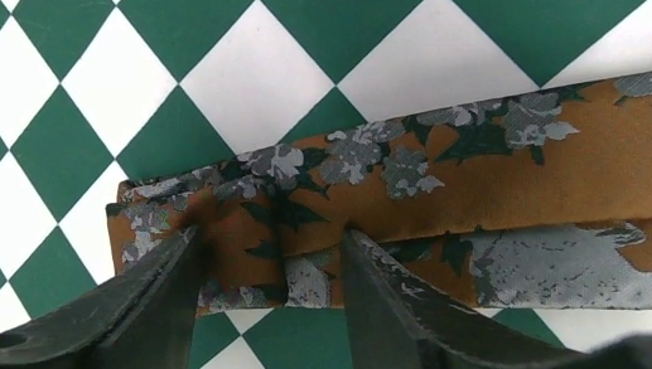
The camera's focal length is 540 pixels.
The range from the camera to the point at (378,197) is fourteen centimetres.
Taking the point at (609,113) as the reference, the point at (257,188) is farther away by three centimetres.
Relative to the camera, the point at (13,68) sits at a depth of twenty centimetres.
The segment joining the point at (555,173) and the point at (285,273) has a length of seven centimetres.
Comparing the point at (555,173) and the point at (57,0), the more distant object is the point at (57,0).
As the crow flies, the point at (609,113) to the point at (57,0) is eighteen centimetres.
